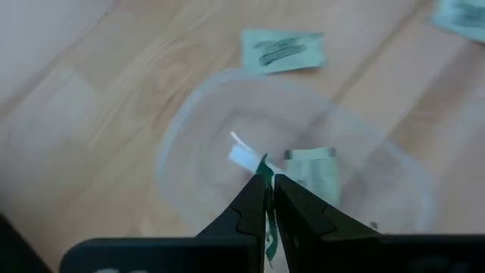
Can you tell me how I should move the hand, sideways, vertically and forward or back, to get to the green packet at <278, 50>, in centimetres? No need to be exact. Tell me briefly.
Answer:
2cm to the right, 5cm up and 10cm forward in the hand's frame.
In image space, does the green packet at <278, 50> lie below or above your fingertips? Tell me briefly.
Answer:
In the photo, the green packet at <278, 50> is above the fingertips.
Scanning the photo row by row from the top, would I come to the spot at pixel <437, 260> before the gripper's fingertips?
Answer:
No.
